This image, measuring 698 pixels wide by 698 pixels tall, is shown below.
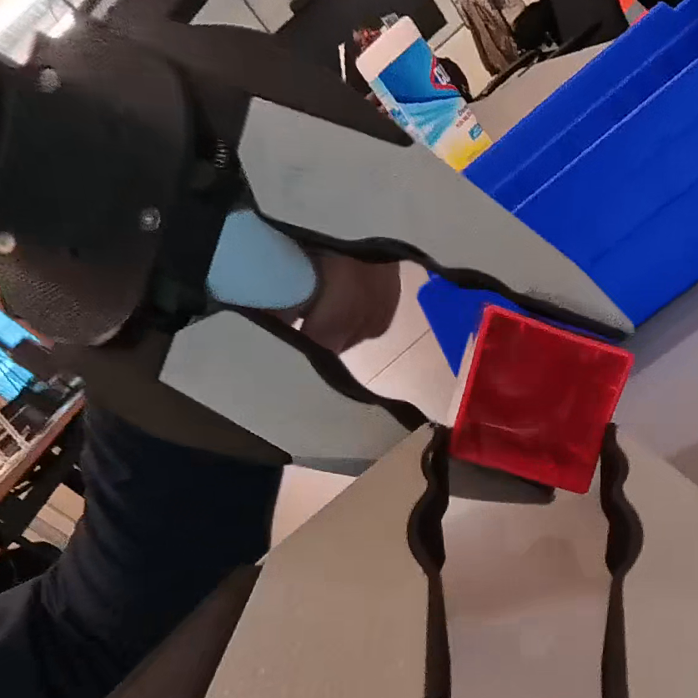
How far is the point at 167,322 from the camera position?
0.647 ft

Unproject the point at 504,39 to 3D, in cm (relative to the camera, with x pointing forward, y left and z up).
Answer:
(481.9, -108.3, 198.1)

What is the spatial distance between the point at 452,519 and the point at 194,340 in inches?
9.13

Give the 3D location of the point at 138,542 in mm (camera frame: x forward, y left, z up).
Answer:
(326, 91, -90)

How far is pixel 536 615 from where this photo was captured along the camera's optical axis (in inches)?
10.25

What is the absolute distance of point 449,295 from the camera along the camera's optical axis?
0.37 meters

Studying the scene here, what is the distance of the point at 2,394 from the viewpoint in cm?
585.0

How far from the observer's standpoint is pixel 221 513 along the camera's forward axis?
0.33 meters

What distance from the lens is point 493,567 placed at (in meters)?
0.31

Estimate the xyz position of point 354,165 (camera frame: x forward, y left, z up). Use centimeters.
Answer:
(17.0, -0.4, 4.0)

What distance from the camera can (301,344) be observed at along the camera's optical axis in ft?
0.57

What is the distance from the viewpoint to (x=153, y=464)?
31.2cm

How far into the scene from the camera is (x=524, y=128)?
0.54m
